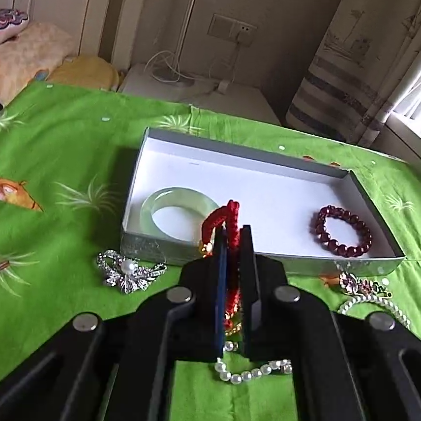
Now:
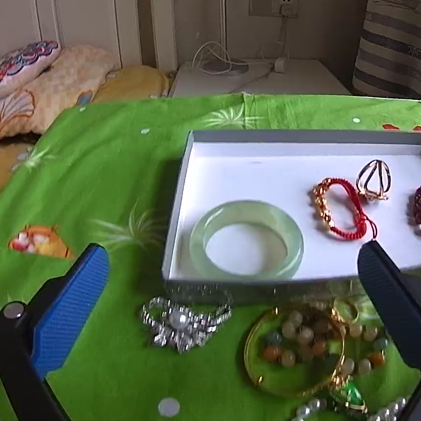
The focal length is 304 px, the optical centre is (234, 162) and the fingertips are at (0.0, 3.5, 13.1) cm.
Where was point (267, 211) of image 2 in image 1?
[202, 200]
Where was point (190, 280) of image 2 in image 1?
[144, 235]
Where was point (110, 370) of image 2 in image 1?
[67, 301]
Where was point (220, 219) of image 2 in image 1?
[164, 199]
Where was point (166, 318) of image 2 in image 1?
[117, 266]
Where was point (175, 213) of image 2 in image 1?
[132, 187]
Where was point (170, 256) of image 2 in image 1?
[126, 217]
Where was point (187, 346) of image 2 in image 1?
[132, 289]
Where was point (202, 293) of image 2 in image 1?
[150, 248]
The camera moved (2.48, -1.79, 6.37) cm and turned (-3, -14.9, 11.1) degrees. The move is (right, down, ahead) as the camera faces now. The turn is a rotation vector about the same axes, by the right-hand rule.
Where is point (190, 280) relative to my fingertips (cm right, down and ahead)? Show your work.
Match in image 1: (144, 235)
Lens distortion: small
With the camera's turn undone = (144, 235) rotated by (3, 14.9, -11.1) degrees = (239, 224)
Disparity in y = 224 - 280 = -56 px
Pixels from centre = 224 - 162 = 62 px
Depth = (focal length * move down - pixels from centre * move ahead) / disparity = (304 * (-1.79) - 62 * 6.37) / (-56) = (-544.16 - 394.94) / (-56) = -939.1 / (-56) = 16.8 cm
Right of the camera ≈ -2.6 cm
Down from the camera ≈ 7.0 cm
Offset = (right, down, depth) - fingertips = (-2.6, 7.0, 16.8) - (0.0, 3.5, 13.1) = (-2.6, 3.5, 3.7) cm
Is that point where the fingertips would close? no
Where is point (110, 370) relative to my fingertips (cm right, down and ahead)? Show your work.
Match in image 1: (67, 301)
Lens distortion: too large to triangulate
Depth ≈ 13.8 cm
Right of the camera ≈ -7.3 cm
Down from the camera ≈ 12.3 cm
Offset = (right, down, depth) - fingertips = (-7.3, 12.3, 13.8) - (0.0, 3.5, 13.1) = (-7.3, 8.8, 0.7) cm
Is that point where the fingertips would close? no
